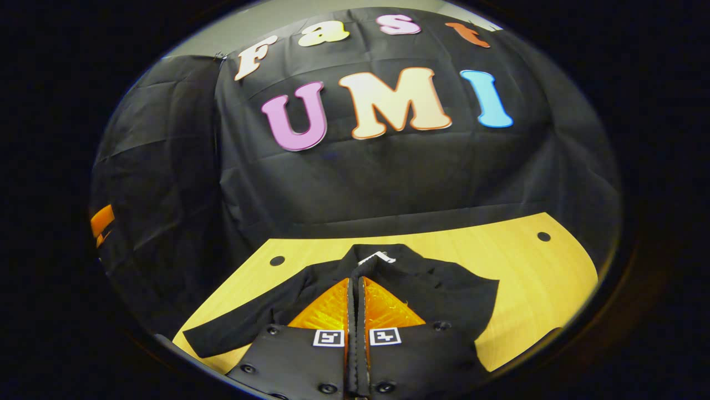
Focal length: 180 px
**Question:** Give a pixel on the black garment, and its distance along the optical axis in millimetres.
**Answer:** (438, 289), 291mm

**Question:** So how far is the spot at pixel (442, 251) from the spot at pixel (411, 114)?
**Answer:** My estimate is 519mm.

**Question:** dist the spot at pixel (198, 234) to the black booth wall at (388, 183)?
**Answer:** About 868mm.

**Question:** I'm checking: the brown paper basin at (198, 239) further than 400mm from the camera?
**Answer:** I don't see the brown paper basin anywhere in the frame.

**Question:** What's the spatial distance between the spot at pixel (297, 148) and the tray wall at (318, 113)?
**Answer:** I can't tell, because I don't see any tray wall.

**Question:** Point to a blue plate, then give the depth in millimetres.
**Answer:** I'd need a view that shows the blue plate, and this one doesn't.

